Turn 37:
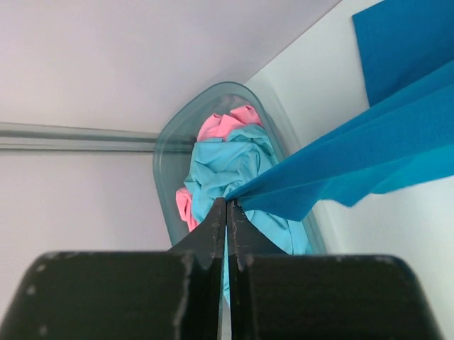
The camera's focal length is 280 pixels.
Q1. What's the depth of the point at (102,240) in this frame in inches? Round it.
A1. 15

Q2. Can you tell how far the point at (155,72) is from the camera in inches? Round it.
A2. 14

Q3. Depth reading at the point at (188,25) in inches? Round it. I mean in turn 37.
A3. 12

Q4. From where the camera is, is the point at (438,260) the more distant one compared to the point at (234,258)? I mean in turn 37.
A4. yes

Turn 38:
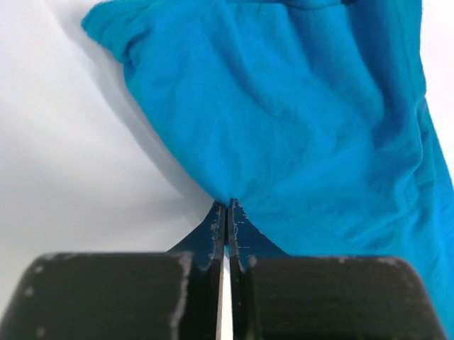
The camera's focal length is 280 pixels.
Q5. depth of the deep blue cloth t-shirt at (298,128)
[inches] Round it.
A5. 6

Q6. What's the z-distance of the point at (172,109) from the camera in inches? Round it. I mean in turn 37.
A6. 18

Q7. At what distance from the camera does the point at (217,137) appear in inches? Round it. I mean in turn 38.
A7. 5

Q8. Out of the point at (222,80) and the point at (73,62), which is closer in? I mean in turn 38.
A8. point at (73,62)

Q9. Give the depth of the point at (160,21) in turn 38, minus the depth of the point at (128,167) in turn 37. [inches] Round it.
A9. -14

